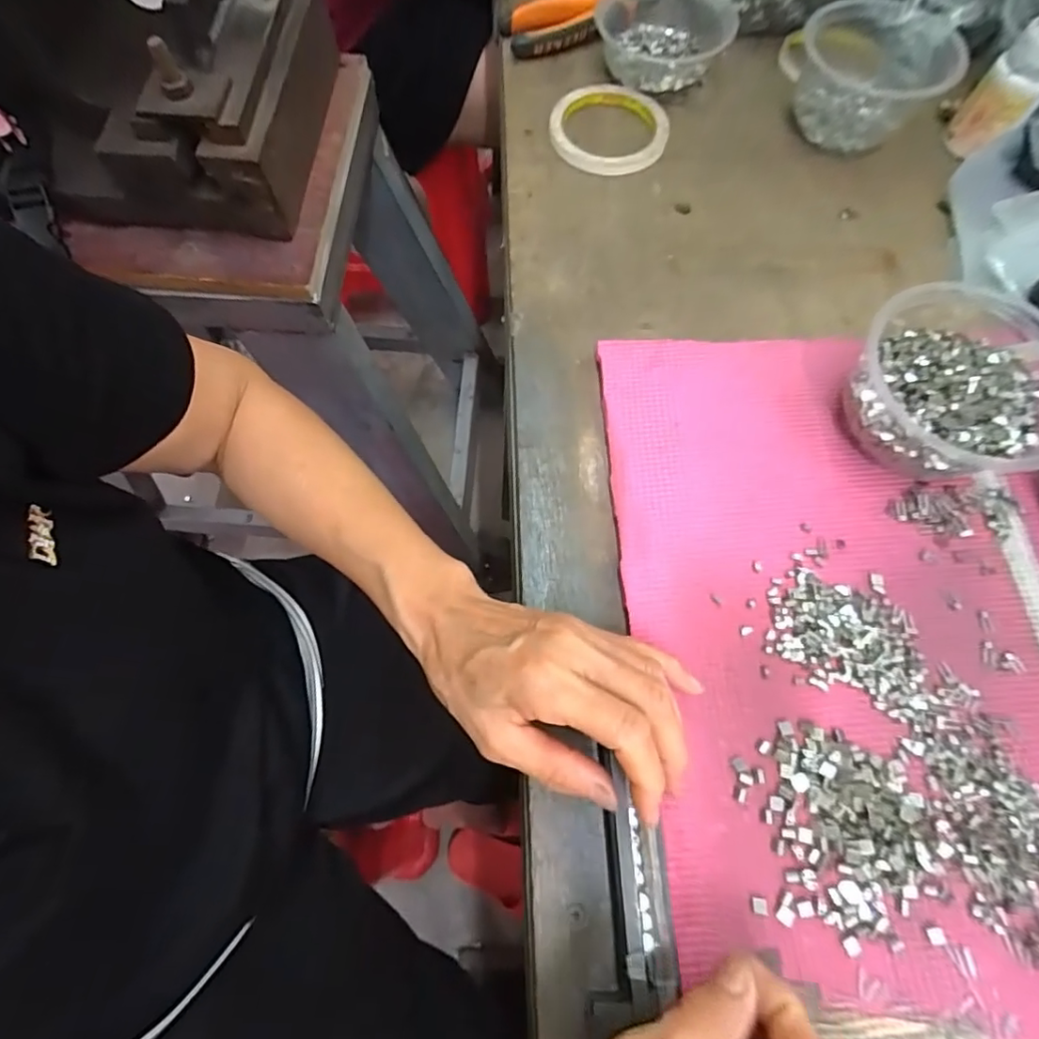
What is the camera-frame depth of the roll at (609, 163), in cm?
46.8
